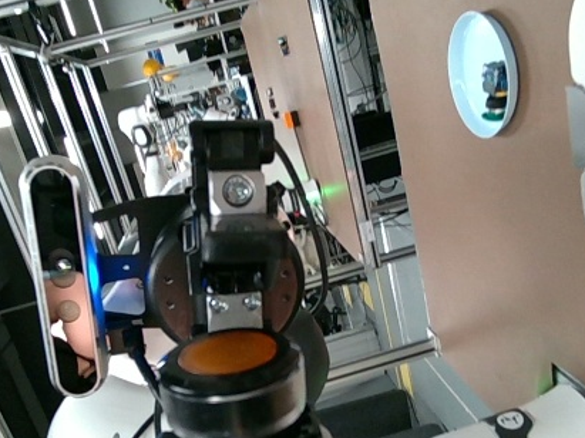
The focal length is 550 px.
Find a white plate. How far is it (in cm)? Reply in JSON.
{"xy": [478, 40], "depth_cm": 78.4}
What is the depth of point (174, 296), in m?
0.27
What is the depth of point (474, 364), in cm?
122.2
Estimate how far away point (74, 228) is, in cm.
26.0
